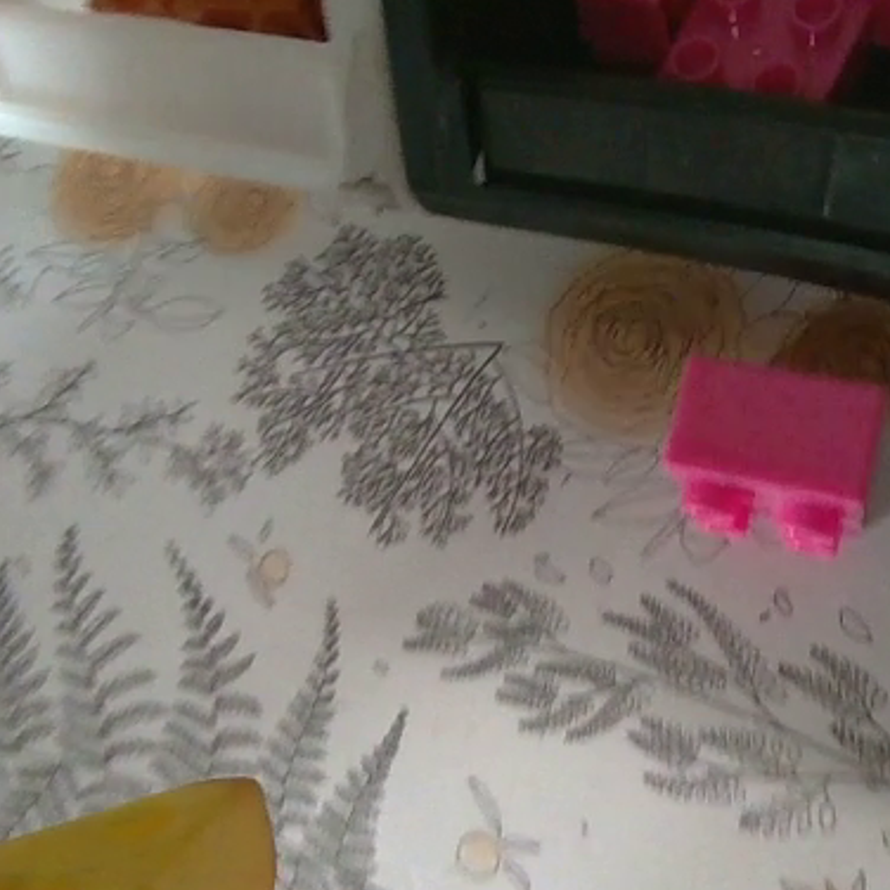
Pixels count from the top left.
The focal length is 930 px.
Where, left or right, would the loose pink lego seen at (775, 448) be in a top-bottom flipped copy of the picture?
right

If each half of the frame held a separate inventory, which half's inventory, right or left, would contain the loose pink lego seen at (775, 448)?
right

